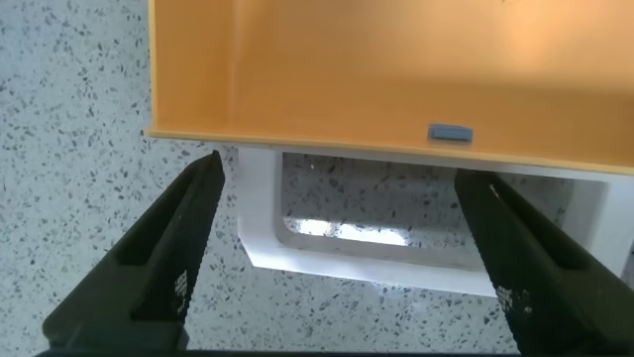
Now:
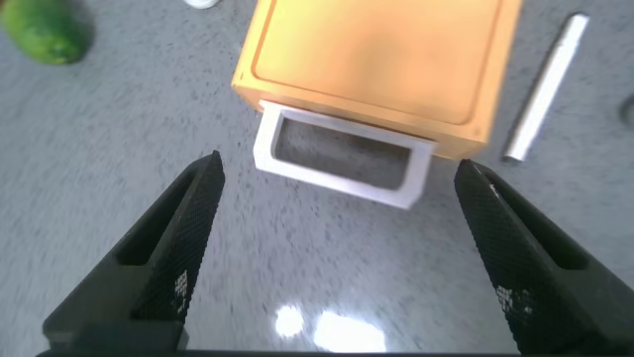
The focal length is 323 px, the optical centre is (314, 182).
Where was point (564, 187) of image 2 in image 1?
out of view
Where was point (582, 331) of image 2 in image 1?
on the gripper
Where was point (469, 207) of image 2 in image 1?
on the gripper
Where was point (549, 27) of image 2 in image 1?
out of view
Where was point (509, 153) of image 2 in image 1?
out of view
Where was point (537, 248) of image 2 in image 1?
on the gripper
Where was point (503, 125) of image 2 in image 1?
out of view
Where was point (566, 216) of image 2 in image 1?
out of view
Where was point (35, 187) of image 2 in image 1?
out of view
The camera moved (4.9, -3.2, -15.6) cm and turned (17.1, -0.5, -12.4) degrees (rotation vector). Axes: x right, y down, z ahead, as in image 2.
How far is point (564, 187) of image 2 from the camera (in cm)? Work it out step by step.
Match in image 1: out of view, so can't triangulate
Estimated depth ~ 28.2 cm
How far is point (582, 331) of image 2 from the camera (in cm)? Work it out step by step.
Match in image 1: it moves with the camera, so can't triangulate
Estimated depth ~ 6.4 cm
